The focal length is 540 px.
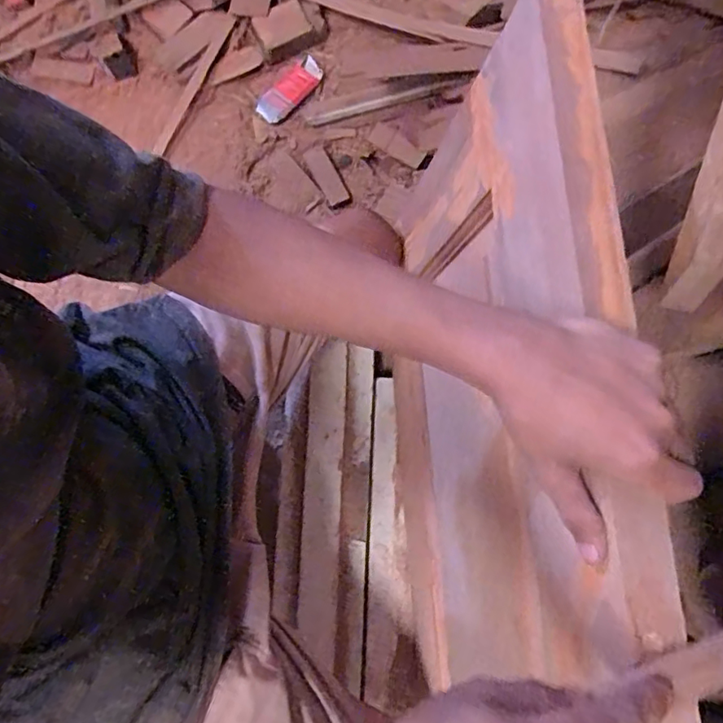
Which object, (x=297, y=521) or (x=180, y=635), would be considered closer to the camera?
(x=180, y=635)

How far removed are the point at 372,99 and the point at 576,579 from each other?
835 mm

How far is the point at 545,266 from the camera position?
0.361m

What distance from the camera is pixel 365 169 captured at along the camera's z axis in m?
0.914

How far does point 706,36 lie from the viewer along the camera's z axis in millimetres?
798

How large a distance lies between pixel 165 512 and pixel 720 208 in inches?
19.30

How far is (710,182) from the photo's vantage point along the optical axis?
0.351 metres

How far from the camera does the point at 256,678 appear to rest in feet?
1.609

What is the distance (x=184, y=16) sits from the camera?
962mm

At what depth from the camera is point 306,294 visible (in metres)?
0.316

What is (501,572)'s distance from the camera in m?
0.467

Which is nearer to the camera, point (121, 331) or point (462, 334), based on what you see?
point (462, 334)

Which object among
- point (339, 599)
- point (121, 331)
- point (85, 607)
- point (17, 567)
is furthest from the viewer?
point (339, 599)

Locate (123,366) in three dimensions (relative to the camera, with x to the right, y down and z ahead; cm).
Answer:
(-22.7, 0.5, 51.1)

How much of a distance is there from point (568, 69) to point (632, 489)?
0.258m

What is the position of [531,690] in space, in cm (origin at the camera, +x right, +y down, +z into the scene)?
(7.7, 15.0, 24.6)

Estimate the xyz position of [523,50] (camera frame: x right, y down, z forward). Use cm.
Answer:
(10.9, -20.9, 36.8)

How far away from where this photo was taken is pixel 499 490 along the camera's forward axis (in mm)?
461

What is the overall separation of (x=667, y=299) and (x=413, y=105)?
612mm

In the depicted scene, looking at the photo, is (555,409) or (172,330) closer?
(555,409)

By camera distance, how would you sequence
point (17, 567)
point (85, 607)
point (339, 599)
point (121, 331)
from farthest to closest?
point (339, 599) > point (121, 331) > point (85, 607) > point (17, 567)

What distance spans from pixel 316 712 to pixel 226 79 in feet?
3.155

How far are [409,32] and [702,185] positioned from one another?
71.3 cm
